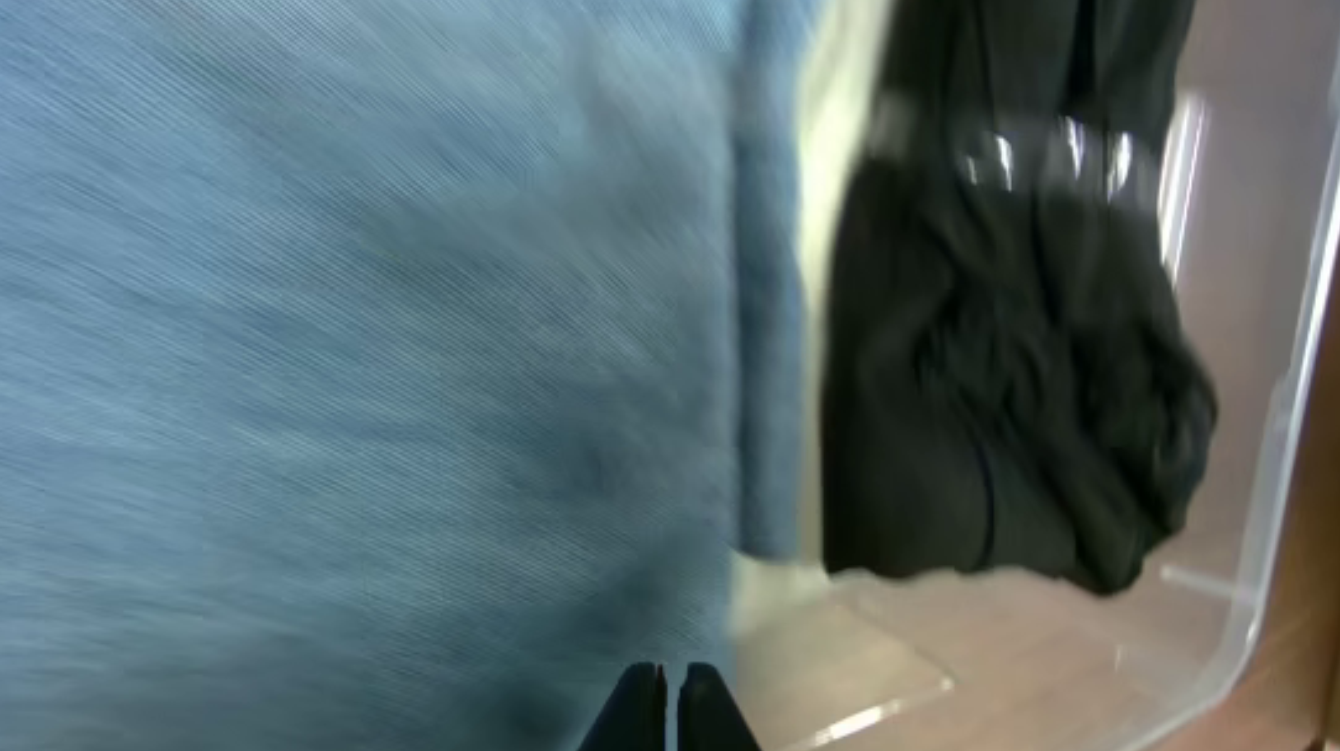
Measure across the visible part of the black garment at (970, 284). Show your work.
True span ≈ 7.3 cm
Edges: (831, 284), (1168, 284)
Span in the image = 1168 - 831 = 337 px
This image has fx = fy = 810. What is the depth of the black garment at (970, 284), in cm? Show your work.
Depth = focal length × true span / span in the image = 810 × 7.3 / 337 = 17.5 cm
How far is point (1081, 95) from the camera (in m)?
0.165
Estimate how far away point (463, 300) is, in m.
0.114
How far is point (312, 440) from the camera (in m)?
0.104
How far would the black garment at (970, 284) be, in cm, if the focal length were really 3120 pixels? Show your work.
Depth = focal length × true span / span in the image = 3120 × 7.3 / 337 = 67.6 cm
